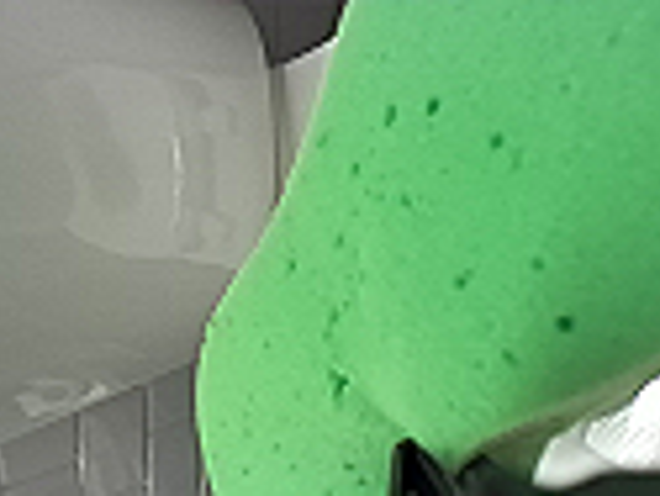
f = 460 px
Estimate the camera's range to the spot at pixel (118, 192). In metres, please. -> approx. 0.331 m
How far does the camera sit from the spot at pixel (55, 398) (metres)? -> approx. 0.367 m
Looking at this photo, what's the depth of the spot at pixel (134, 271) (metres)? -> approx. 0.354 m
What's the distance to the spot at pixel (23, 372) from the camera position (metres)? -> approx. 0.337 m
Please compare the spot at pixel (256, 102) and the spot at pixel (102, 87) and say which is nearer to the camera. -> the spot at pixel (102, 87)
